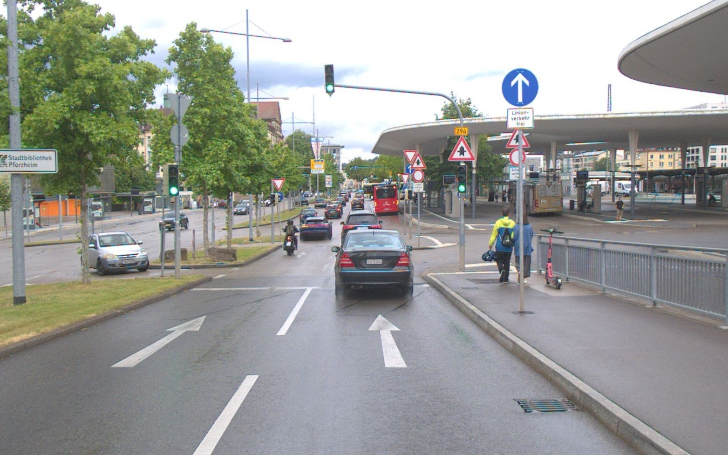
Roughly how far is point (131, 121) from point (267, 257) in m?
14.4

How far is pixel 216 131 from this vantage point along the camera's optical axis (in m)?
31.2

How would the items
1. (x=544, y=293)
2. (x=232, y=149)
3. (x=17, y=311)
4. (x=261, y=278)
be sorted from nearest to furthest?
(x=17, y=311)
(x=544, y=293)
(x=261, y=278)
(x=232, y=149)

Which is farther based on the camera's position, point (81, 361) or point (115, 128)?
point (115, 128)

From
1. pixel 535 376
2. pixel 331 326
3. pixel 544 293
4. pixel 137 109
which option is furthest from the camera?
pixel 137 109

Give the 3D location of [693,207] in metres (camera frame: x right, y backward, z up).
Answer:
(30.39, -69.35, 1.76)

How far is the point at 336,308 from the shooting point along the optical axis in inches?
559

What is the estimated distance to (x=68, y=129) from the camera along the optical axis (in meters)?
18.4

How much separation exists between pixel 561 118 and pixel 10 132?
1833 inches

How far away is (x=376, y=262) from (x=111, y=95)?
7.40 m

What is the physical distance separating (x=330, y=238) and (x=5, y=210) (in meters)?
48.5

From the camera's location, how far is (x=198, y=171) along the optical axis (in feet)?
92.4

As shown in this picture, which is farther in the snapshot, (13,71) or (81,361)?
(13,71)

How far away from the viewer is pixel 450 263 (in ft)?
82.9

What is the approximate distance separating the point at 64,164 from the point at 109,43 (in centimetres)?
292

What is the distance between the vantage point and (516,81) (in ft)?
39.0

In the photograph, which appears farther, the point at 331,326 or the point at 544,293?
the point at 544,293

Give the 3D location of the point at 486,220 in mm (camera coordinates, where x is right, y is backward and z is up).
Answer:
(10159, -62376, 580)

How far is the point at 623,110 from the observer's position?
55830mm

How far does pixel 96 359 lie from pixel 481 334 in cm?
518

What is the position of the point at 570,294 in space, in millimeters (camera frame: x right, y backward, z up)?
(4008, -14577, -1234)

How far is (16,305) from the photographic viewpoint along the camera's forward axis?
15.2 metres

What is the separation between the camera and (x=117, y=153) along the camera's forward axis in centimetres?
1844
